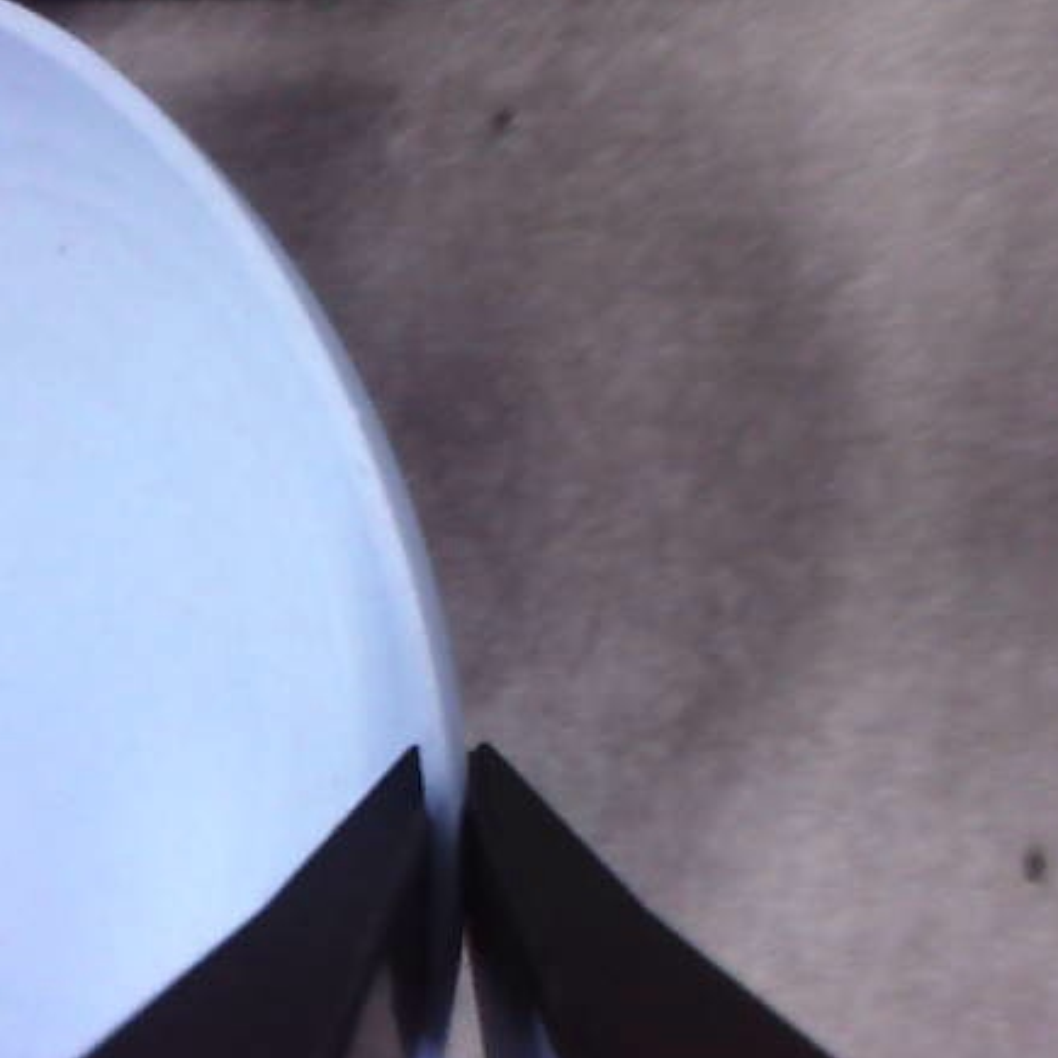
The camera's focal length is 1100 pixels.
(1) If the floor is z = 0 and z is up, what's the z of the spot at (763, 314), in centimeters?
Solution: approximately 0.0 cm
